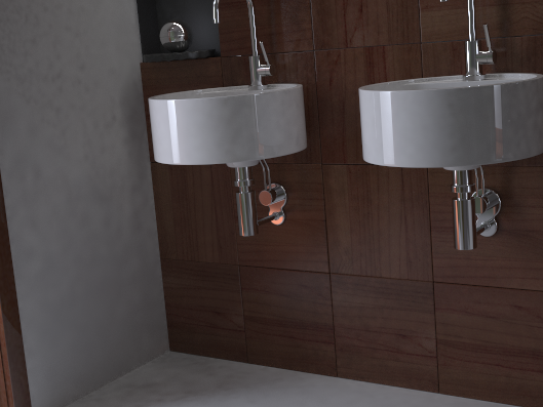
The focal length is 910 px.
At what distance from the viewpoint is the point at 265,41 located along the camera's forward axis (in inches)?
102

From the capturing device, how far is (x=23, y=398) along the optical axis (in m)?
2.48

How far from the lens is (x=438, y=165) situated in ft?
6.36

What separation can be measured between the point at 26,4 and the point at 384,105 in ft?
3.51

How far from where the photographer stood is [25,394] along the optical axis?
8.17 feet

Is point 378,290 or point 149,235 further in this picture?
point 149,235

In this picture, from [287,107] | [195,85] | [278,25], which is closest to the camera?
[287,107]

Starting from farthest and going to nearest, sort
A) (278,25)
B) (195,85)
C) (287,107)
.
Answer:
(195,85) > (278,25) > (287,107)

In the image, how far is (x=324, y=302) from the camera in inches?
104

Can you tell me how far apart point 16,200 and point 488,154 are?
126cm

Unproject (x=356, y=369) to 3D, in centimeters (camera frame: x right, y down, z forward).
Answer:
(25, 48, 264)

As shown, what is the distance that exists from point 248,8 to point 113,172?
25.9 inches

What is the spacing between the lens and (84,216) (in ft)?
8.74

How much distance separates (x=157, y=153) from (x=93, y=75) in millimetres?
447

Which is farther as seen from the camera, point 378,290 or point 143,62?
point 143,62

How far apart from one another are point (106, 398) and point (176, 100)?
949mm

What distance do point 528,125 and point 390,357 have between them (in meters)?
0.88

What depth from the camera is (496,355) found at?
240cm

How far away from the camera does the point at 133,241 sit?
285 centimetres

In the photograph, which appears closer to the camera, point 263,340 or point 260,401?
point 260,401

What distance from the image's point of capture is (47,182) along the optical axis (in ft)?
8.31

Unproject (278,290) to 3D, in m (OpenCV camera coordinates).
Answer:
(0.02, 0.26, 2.73)

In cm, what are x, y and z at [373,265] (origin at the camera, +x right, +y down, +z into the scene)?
(28, 17, 254)
